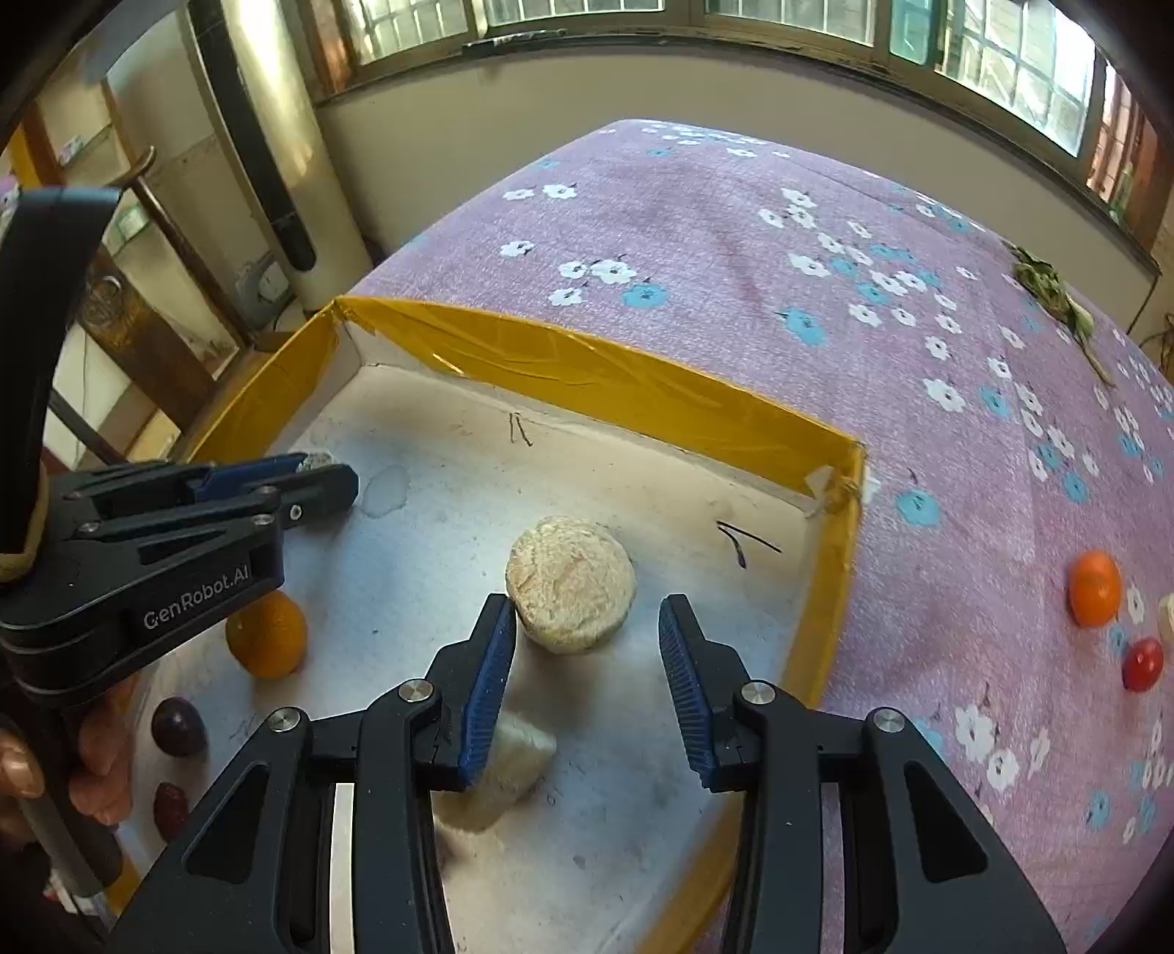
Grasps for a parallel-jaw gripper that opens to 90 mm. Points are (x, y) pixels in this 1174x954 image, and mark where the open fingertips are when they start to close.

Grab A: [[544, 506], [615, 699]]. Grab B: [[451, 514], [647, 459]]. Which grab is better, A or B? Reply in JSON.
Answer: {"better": "A", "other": "misses"}

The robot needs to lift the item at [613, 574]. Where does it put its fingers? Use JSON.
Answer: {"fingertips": [[492, 623], [663, 567]]}

